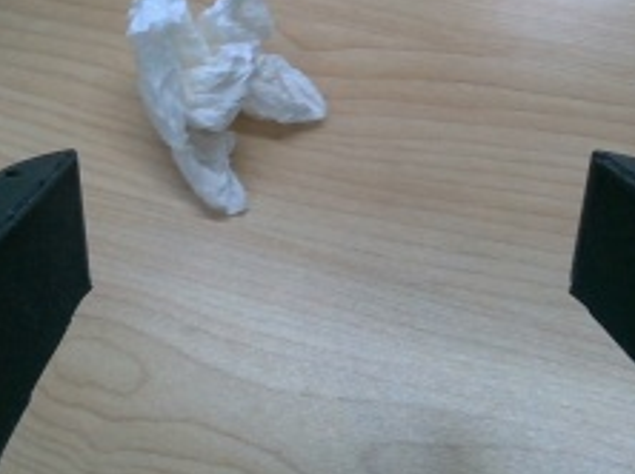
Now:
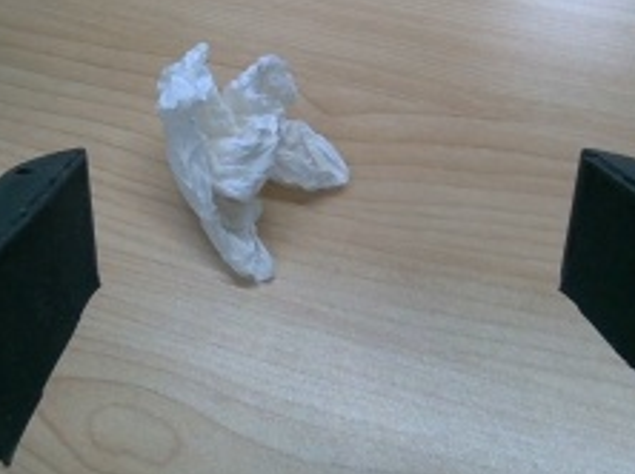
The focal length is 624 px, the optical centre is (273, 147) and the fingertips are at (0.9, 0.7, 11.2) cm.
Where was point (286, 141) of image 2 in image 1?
[261, 74]
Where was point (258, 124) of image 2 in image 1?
[232, 51]
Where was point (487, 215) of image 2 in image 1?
[466, 149]
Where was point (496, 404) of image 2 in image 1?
[470, 333]
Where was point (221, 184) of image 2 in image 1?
[193, 113]
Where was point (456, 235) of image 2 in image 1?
[434, 168]
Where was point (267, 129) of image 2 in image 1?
[241, 57]
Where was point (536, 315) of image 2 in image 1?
[515, 246]
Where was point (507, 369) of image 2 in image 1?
[484, 300]
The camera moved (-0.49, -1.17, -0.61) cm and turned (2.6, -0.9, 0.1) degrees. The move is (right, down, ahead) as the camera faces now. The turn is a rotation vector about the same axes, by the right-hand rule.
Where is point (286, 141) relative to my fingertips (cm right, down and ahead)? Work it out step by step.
Match in image 1: (261, 74)
Lens distortion: small
Corrected for the turn = (261, 74) rotated by (-2.6, 0.9, -0.1) degrees = (271, 103)
Parallax in y = 103 − 141 = -38 px
Pixels from centre = 103 − 147 = -44 px
Depth = (focal length × move down − pixels from centre × move ahead) ÷ parallax = (624 × (-1.17) − (-44) × (-0.61)) ÷ (-38) = (-730.08 − 26.84) ÷ (-38) = -756.92 ÷ (-38) = 19.9 cm
Right of the camera = (x − centre x) × depth ÷ focal length = (286 − 273) × 19.9 ÷ 624 = 0.4 cm
Down from the camera = (y − centre y) × depth ÷ focal length = (141 − 147) × 19.9 ÷ 624 = -0.2 cm
Offset = (right, down, depth) − fingertips = (0.4, -0.2, 19.9) − (0.9, 0.7, 11.2) = (-0.5, -0.9, 8.7) cm
Would the fingertips close on that exact spot? no
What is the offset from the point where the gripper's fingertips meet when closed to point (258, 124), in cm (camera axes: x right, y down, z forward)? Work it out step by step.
Match in image 1: (232, 51)
Lens distortion: small
Corrected for the turn = (232, 51) rotated by (-2.6, 0.9, -0.1) degrees = (242, 80)
Parallax in y = 80 − 124 = -44 px
Pixels from centre = 80 − 147 = -67 px
Depth = (focal length × move down − pixels from centre × move ahead) ÷ parallax = (624 × (-1.17) − (-67) × (-0.61)) ÷ (-44) = (-730.08 − 40.87) ÷ (-44) = -770.95 ÷ (-44) = 17.5 cm
Right of the camera = (x − centre x) × depth ÷ focal length = (258 − 273) × 17.5 ÷ 624 = -0.4 cm
Down from the camera = (y − centre y) × depth ÷ focal length = (124 − 147) × 17.5 ÷ 624 = -0.6 cm
Offset = (right, down, depth) − fingertips = (-0.4, -0.6, 17.5) − (0.9, 0.7, 11.2) = (-1.3, -1.3, 6.3) cm
Would the fingertips close on that exact spot? no
